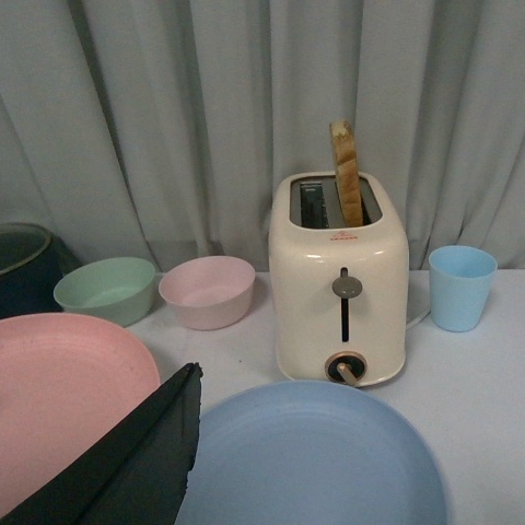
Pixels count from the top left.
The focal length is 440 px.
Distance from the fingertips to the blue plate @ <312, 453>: thirty centimetres.
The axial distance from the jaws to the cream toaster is twenty-three centimetres.
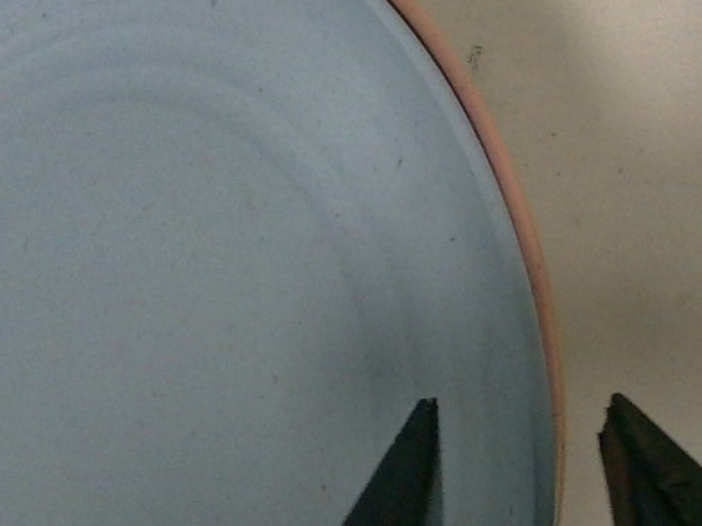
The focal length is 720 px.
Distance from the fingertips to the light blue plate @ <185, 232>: eight centimetres.
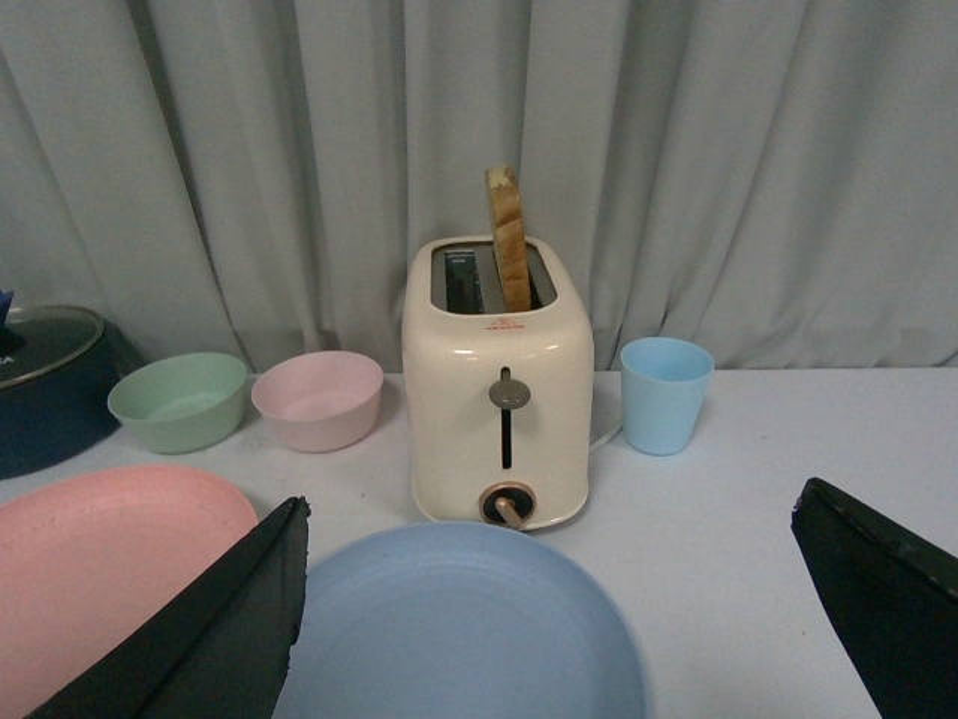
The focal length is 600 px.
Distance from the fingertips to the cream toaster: twenty-six centimetres.
